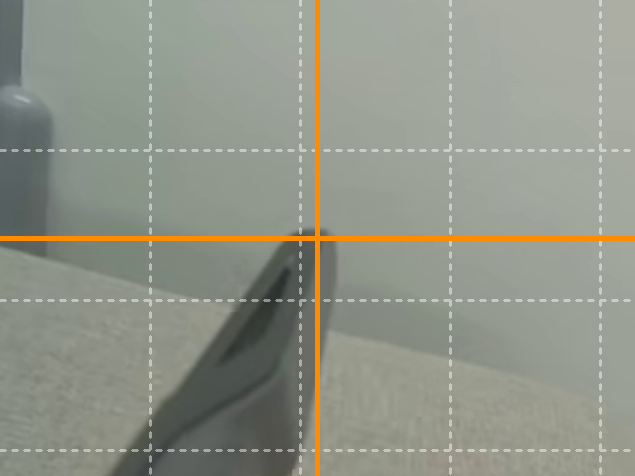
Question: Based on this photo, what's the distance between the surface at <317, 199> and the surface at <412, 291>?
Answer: 116 mm

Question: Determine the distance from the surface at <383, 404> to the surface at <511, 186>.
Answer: 281 mm

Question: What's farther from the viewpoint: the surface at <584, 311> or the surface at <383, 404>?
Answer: the surface at <584, 311>

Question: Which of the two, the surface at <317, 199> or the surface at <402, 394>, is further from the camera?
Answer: the surface at <317, 199>

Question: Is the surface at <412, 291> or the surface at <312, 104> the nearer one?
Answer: the surface at <312, 104>

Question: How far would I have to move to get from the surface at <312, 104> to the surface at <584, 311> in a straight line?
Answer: 283 mm

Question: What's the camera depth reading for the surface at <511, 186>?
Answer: 578 mm

